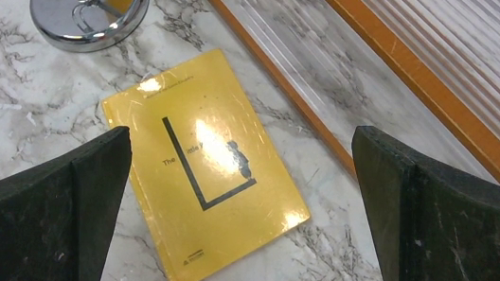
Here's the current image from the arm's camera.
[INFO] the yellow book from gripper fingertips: 24.6 centimetres
